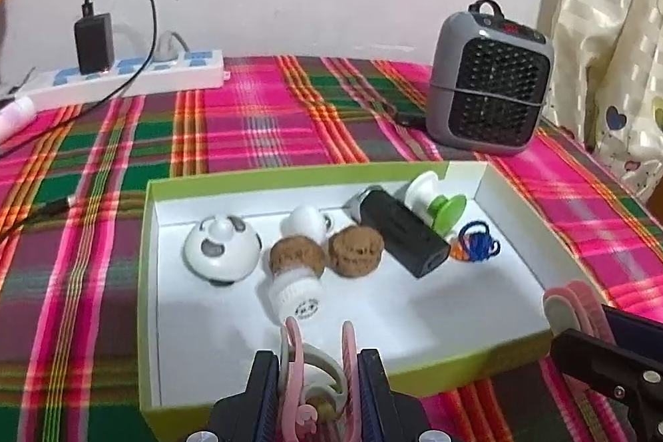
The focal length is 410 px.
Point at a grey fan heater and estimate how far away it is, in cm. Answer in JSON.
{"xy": [490, 71], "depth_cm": 30.7}
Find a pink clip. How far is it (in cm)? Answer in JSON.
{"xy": [299, 417], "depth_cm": 10.9}
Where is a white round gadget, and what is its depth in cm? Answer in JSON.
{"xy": [221, 251], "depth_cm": 21.4}
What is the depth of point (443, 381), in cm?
17.3
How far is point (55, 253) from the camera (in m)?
0.225
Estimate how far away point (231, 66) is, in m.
0.480
